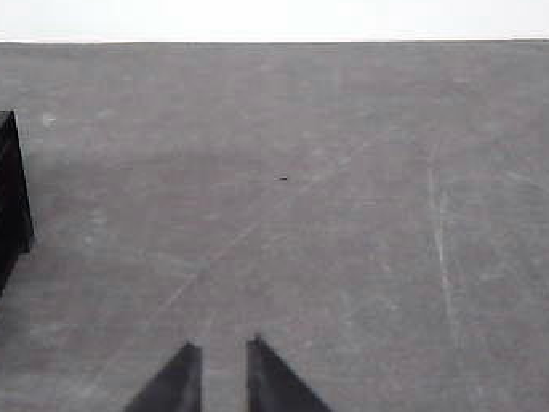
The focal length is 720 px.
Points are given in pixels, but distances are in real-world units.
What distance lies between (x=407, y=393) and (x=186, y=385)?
0.217 m

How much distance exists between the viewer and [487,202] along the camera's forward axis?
450 mm

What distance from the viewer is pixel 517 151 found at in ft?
1.688

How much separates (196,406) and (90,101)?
49.9 cm

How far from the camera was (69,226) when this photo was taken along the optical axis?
40.8 centimetres

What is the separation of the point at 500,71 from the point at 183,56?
287mm

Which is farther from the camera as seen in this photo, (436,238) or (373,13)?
(373,13)

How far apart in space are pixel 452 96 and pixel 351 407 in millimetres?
366

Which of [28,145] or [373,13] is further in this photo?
[373,13]

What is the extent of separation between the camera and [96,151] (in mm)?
494

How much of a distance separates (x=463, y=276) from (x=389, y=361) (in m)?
0.081

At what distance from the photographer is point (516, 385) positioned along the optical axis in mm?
313

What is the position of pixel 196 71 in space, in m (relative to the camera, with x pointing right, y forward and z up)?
(-0.070, 0.640, 0.120)

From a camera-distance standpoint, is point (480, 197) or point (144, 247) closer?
point (144, 247)

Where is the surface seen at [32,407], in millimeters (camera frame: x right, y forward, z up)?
(-97, 288, -81)

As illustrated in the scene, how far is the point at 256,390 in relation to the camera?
107mm

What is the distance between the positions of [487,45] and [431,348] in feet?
1.538

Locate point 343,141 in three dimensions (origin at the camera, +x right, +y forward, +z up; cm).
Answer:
(4.9, 52.0, 4.6)

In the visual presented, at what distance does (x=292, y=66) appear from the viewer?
25.81 inches

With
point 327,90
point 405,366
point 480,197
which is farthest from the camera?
point 327,90

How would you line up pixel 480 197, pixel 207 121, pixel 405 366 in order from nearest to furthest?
1. pixel 405 366
2. pixel 480 197
3. pixel 207 121

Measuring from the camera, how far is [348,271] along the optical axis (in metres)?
0.381

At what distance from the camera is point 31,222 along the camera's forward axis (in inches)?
15.51
